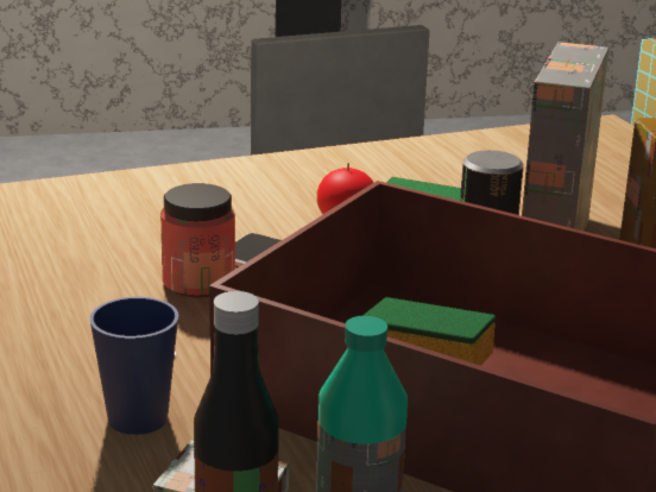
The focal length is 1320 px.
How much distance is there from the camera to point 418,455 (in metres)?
1.10

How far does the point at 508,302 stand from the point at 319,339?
307 mm

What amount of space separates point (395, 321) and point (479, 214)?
0.640 ft

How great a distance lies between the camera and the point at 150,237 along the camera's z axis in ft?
5.04

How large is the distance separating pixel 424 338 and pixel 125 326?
0.27 m

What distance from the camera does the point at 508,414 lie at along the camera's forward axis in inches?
40.87

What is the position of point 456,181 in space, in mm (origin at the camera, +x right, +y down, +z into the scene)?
(167, -84, 1719)

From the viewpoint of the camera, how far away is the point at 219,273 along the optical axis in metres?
1.39

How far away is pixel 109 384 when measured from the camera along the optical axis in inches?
44.73

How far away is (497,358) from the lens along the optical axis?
1.29 meters

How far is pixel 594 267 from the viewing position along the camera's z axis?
128.7 centimetres

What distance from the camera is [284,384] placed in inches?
45.33

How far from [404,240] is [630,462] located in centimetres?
45.5

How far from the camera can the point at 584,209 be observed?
1.53m

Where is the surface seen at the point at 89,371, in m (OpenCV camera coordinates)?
(-0.226, 0.119, 1.253)

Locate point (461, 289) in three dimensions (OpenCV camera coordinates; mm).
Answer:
(139, 45, 1377)
